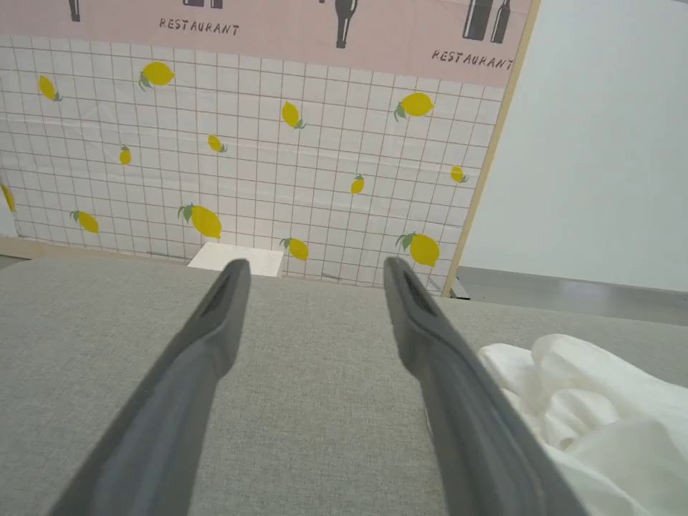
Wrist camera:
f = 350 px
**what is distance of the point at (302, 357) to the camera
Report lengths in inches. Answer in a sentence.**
Its depth is about 12.3 inches.

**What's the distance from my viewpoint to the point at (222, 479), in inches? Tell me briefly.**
Around 8.2 inches.

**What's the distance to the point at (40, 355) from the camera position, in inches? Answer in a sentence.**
The depth is 10.3 inches.

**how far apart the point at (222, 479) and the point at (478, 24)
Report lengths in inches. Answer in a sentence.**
My estimate is 35.0 inches.

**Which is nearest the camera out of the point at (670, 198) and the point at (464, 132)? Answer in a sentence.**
The point at (464, 132) sits closer.

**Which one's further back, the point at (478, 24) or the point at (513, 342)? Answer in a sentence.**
It's the point at (478, 24).

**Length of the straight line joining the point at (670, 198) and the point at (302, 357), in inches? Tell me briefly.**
About 52.2 inches, straight-line.

